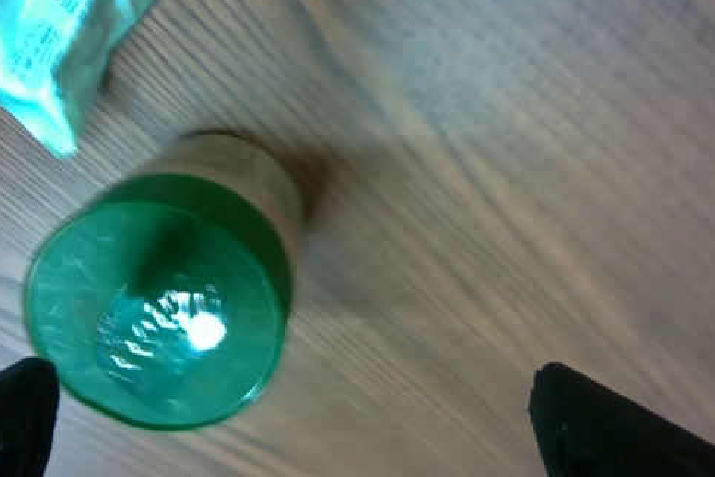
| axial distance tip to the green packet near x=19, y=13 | 8.8 centimeters |
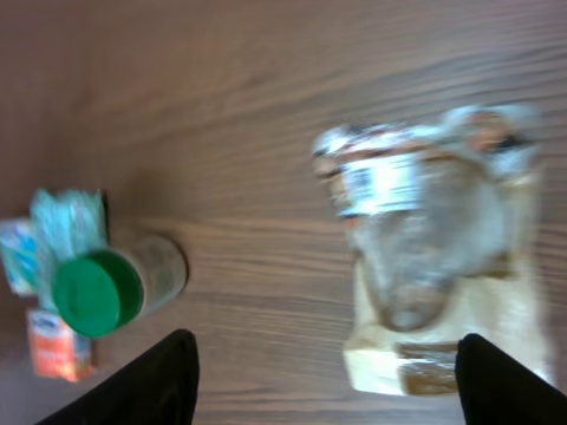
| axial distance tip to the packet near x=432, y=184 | 17.7 centimeters |
